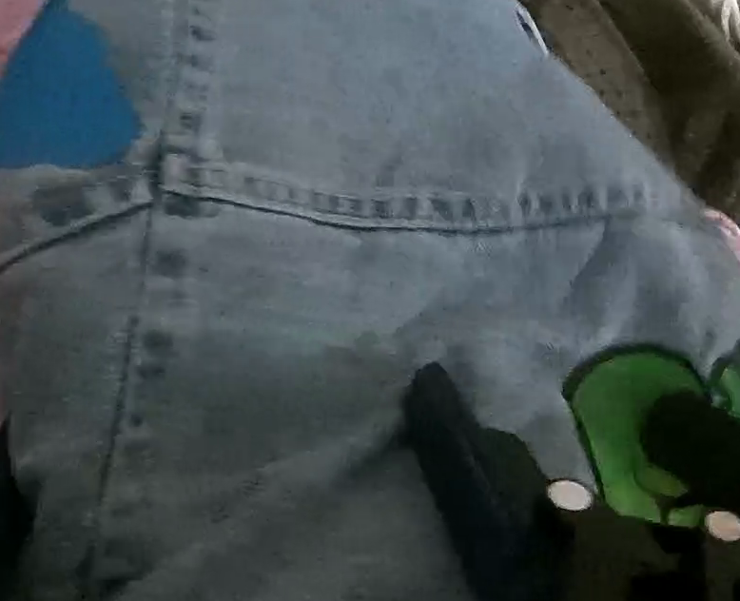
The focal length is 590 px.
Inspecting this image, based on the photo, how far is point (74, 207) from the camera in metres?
0.100

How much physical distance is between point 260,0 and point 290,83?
0.029m

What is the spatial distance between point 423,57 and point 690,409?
121mm

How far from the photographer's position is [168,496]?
0.088 metres

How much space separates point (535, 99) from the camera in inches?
6.72

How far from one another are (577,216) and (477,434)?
85 millimetres

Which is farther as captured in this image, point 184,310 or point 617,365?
point 617,365

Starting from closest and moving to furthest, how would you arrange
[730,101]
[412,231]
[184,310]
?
[184,310] → [412,231] → [730,101]

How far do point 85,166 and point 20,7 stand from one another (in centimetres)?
19.5

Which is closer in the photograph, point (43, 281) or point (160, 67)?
point (43, 281)

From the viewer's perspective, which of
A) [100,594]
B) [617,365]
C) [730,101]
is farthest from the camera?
[730,101]

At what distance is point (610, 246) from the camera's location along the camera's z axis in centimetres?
16.0

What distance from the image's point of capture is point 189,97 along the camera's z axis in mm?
118

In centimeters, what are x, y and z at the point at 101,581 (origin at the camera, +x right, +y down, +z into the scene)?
(-3.9, 4.6, 7.8)

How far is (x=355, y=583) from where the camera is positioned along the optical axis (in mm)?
88

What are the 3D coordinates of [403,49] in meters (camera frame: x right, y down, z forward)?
(0.012, -0.069, 0.154)

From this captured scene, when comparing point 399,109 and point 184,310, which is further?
point 399,109

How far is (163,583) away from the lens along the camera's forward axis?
0.080m

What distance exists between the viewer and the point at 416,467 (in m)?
0.106

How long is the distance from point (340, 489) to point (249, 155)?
70 mm

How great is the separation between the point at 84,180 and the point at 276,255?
0.134 feet

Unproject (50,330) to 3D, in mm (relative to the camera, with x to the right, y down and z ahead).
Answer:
(-55, 6, 92)

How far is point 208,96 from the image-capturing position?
12.0cm
